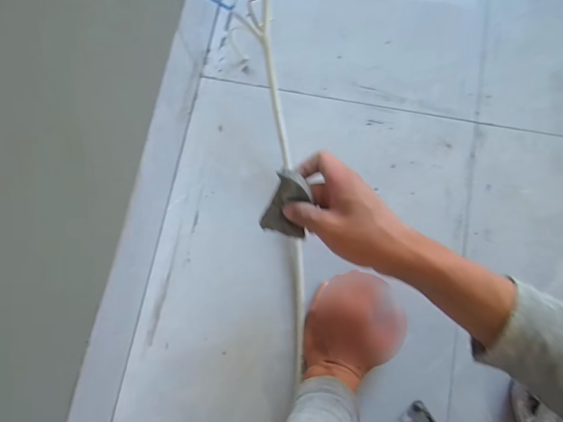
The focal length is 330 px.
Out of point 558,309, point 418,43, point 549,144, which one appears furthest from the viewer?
point 418,43

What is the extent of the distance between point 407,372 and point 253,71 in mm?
461

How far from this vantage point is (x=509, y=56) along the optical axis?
19.14 inches

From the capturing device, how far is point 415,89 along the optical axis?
47.9 centimetres

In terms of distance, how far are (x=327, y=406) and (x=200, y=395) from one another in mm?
200

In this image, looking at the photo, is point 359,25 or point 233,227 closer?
point 233,227

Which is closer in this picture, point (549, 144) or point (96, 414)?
point (96, 414)

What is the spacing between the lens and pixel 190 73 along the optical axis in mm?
452

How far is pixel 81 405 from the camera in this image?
15.92 inches

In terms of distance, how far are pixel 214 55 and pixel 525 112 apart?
45.9 cm

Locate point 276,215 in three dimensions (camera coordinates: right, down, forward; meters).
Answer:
(-0.005, 0.004, 0.336)

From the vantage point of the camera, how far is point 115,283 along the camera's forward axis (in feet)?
1.407

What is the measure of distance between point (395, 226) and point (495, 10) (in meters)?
0.453

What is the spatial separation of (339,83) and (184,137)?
0.239 m

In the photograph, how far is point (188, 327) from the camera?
1.398 feet

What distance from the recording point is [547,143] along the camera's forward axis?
0.449m

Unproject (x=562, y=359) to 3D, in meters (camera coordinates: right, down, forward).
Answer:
(0.196, 0.103, 0.230)

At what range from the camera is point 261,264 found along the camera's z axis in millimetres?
437

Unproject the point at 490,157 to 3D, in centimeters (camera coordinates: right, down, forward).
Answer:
(28.9, -7.4, 45.6)

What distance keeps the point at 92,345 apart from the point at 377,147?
0.458 metres

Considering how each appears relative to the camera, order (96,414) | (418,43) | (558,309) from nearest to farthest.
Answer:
(558,309), (96,414), (418,43)

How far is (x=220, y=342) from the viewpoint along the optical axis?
1.387ft
